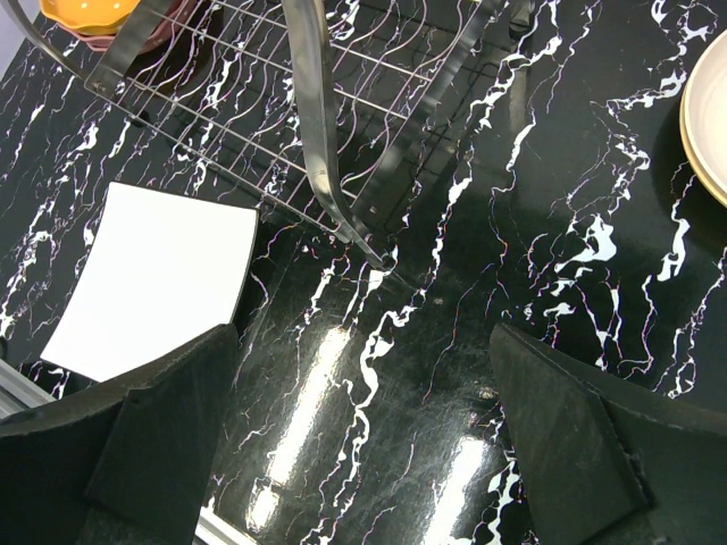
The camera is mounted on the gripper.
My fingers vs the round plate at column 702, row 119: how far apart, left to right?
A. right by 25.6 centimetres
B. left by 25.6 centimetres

A

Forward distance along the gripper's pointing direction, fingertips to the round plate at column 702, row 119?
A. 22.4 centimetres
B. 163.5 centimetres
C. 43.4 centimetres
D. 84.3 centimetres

A

